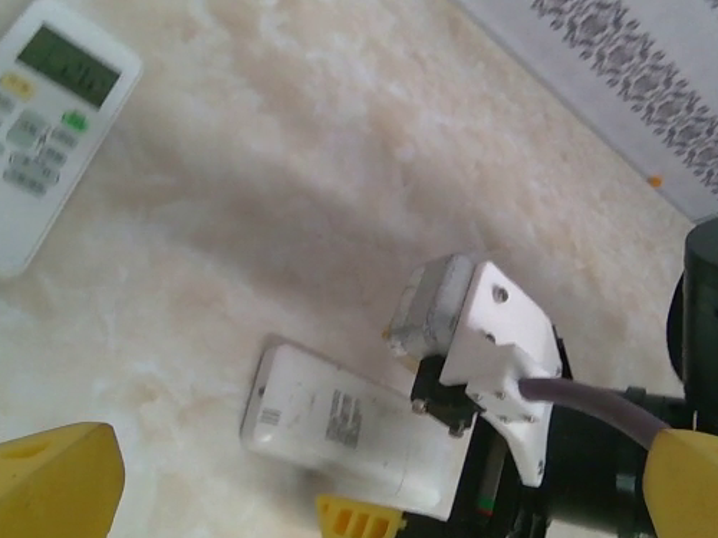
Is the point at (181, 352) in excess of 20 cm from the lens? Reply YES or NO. YES.
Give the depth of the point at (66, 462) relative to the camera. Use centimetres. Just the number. 8.2
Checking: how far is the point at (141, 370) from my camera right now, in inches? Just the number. 10.1
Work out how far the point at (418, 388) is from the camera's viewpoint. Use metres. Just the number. 0.195
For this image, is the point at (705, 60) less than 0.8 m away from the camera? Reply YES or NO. YES.
